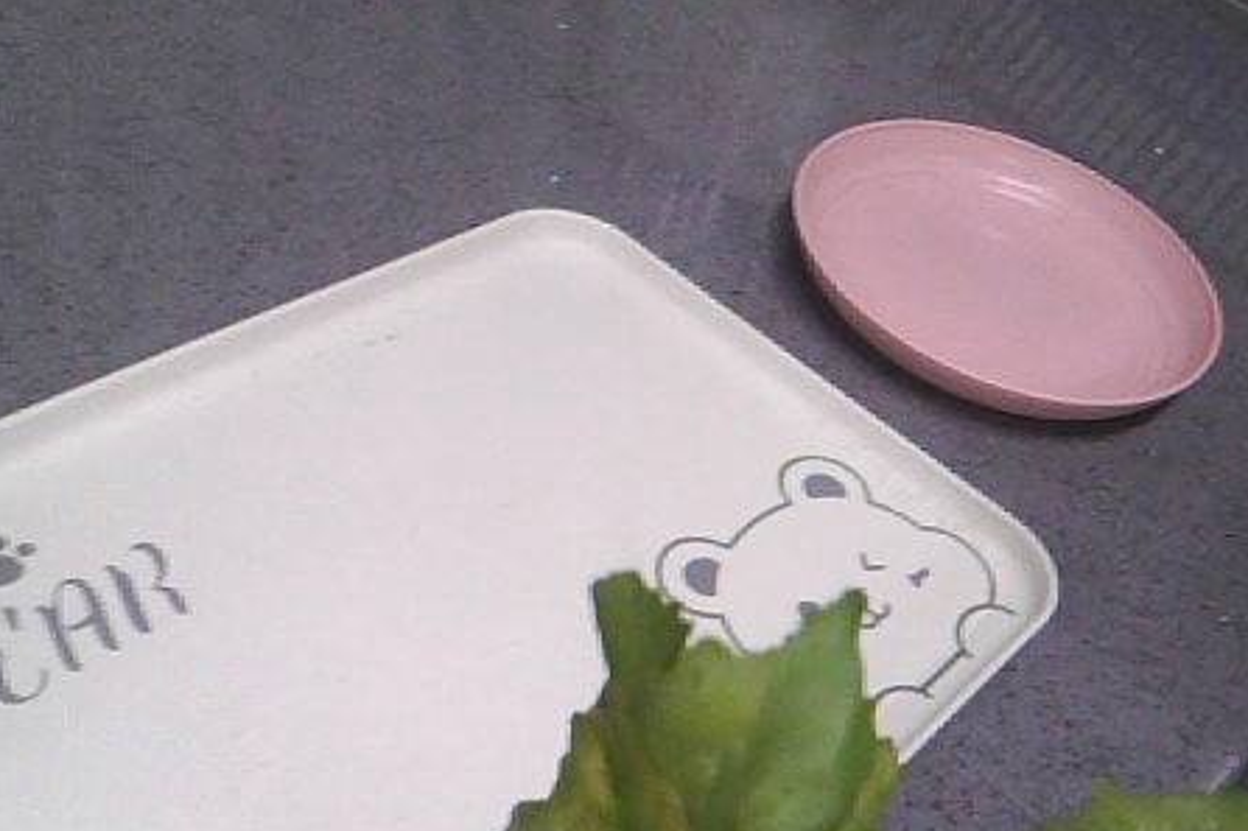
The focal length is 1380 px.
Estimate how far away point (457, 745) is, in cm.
40.0
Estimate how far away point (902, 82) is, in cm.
74.1
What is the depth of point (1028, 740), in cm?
46.0
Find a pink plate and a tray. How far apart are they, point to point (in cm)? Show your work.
Pink plate: pixel (1005, 270), depth ≈ 63.3 cm
Tray: pixel (239, 647), depth ≈ 40.3 cm
Difference in the image plane ≈ 31.3 cm
Depth difference = 63.3 − 40.3 = 23.0 cm
Distance = √(difference in the image plane² + depth difference²) = √(31.3² + 23.0²) = 38.8 cm
